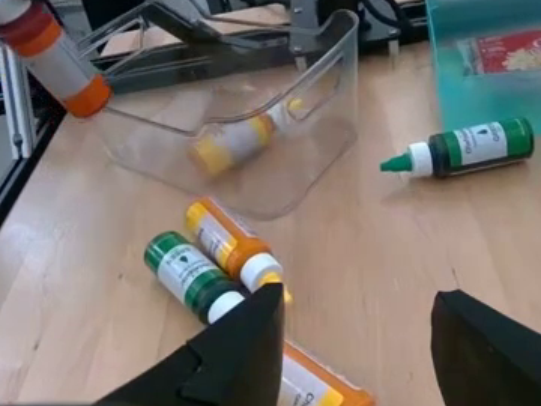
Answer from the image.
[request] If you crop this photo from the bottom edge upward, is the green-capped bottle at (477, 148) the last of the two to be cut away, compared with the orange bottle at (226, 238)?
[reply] Yes.
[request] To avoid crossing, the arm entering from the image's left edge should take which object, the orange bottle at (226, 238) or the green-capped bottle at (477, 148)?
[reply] The orange bottle.
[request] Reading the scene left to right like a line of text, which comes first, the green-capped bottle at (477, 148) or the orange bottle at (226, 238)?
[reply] The orange bottle.
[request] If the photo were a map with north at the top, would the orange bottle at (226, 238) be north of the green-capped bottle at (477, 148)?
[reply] No.
